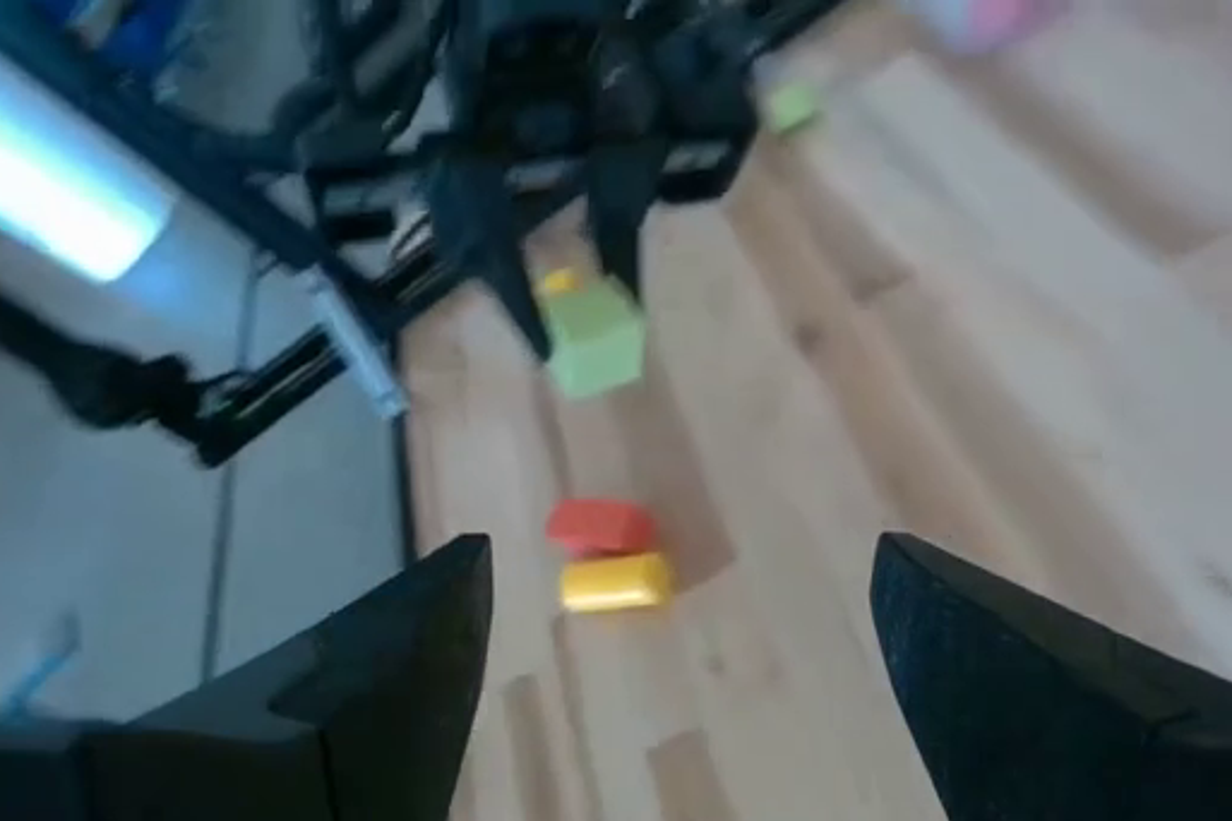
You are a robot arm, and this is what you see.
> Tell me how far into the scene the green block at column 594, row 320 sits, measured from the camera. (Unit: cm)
28.7 centimeters.
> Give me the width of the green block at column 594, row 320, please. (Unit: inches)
1.4 inches.
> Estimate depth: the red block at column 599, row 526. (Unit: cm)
48.0 centimeters.
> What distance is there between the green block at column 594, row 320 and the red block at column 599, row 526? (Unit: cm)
21.6 centimeters.
